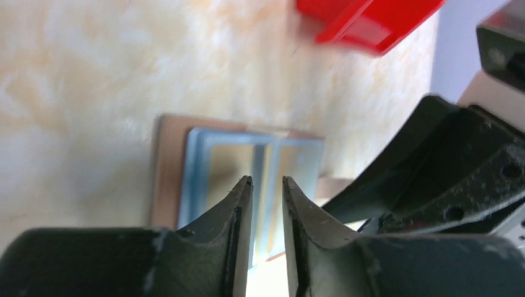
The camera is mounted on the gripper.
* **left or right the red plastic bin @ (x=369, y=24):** right
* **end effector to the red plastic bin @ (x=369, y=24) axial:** 12.1 cm
